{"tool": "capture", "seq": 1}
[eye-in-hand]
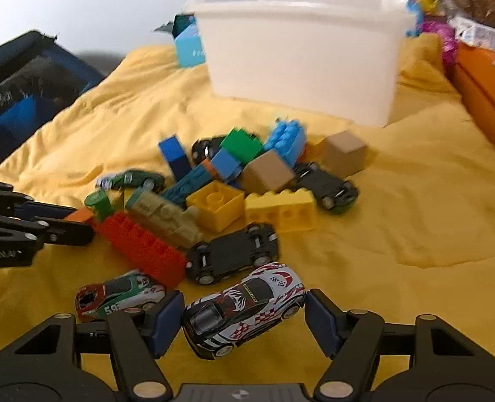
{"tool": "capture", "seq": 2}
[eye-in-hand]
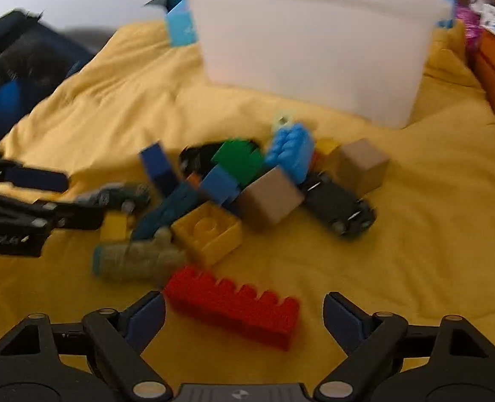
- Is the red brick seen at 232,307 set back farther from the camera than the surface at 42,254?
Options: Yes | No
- No
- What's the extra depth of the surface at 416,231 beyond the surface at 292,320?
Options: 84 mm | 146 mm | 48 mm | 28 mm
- 48 mm
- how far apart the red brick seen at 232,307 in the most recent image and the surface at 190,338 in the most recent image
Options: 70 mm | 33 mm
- 33 mm
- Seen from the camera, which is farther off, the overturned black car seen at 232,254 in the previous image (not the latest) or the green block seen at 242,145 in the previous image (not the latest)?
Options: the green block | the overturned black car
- the green block
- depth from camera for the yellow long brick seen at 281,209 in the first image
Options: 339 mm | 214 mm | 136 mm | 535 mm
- 214 mm
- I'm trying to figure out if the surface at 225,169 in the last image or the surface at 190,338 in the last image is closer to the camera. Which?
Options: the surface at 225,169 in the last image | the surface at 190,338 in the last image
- the surface at 190,338 in the last image
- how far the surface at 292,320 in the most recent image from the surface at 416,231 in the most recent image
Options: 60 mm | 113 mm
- 113 mm
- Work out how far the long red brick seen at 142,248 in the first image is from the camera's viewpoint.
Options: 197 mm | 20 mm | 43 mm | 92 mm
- 197 mm
